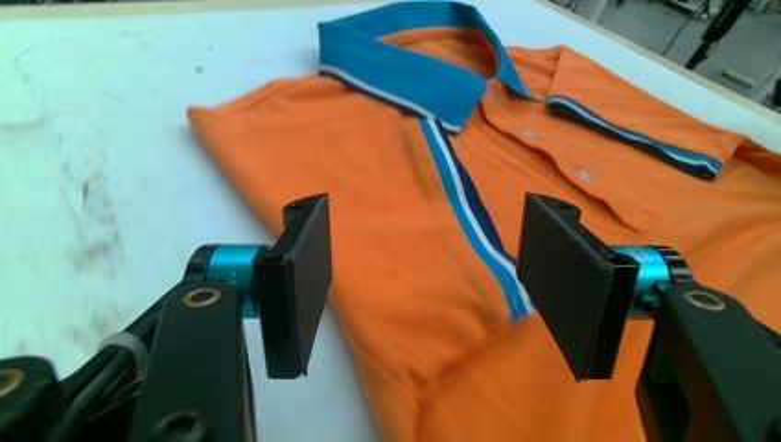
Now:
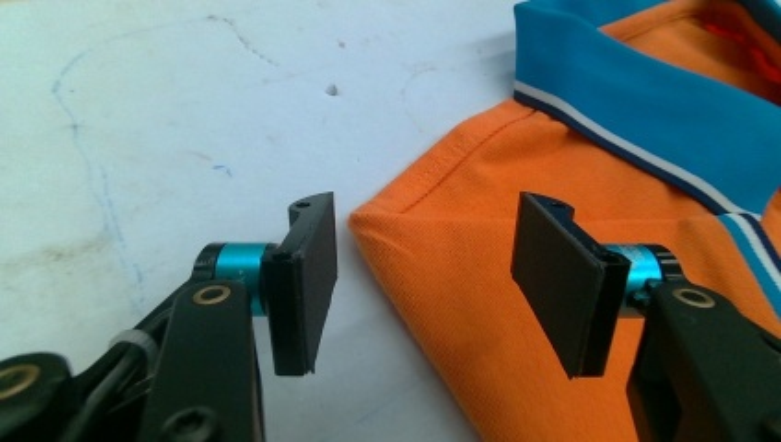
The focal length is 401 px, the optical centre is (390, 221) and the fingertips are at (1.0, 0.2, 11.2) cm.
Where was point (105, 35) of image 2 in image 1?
[50, 38]
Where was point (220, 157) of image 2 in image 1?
[117, 93]
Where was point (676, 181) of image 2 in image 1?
[404, 107]
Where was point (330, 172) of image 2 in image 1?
[187, 101]
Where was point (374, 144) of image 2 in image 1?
[219, 93]
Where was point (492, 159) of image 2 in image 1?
[290, 97]
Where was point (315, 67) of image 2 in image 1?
[190, 59]
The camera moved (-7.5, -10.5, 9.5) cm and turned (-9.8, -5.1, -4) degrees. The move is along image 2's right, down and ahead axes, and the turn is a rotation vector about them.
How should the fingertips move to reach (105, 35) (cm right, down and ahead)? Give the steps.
Same point in image 1: (50, 38)
Lens distortion: small
Corrected for the turn = (50, 38) rotated by (9.8, 5.1, 4) degrees = (93, -60)
Parallax in y = -60 − 35 = -95 px
Pixels from centre = -60 − 221 = -281 px
Depth = (focal length × move down − pixels from centre × move ahead) / parallax = (401 × (-10.5) − (-281) × 9.5) / (-95) = (-4210.5 − (-2669.5)) / (-95) = -1541 / (-95) = 16.2 cm
Right of the camera = (x − centre x) × depth / focal length = (105 − 390) × 16.2 / 401 = -11.5 cm
Down from the camera = (y − centre y) × depth / focal length = (35 − 221) × 16.2 / 401 = -7.5 cm
Offset = (right, down, depth) − fingertips = (-11.5, -7.5, 16.2) − (1.0, 0.2, 11.2) = (-12.5, -7.7, 5.0) cm
Between the fingers? no
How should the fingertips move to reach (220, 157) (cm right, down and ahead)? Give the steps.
Same point in image 1: (117, 93)
Lens distortion: small
Corrected for the turn = (117, 93) rotated by (9.8, 5.1, 4) degrees = (160, 3)
Parallax in y = 3 − 157 = -154 px
Pixels from centre = 3 − 221 = -218 px
Depth = (focal length × move down − pixels from centre × move ahead) / parallax = (401 × (-10.5) − (-218) × 9.5) / (-154) = (-4210.5 − (-2071)) / (-154) = -2139.5 / (-154) = 13.9 cm
Right of the camera = (x − centre x) × depth / focal length = (220 − 390) × 13.9 / 401 = -5.9 cm
Down from the camera = (y − centre y) × depth / focal length = (157 − 221) × 13.9 / 401 = -2.2 cm
Offset = (right, down, depth) − fingertips = (-5.9, -2.2, 13.9) − (1.0, 0.2, 11.2) = (-6.9, -2.4, 2.7) cm
Between the fingers? no
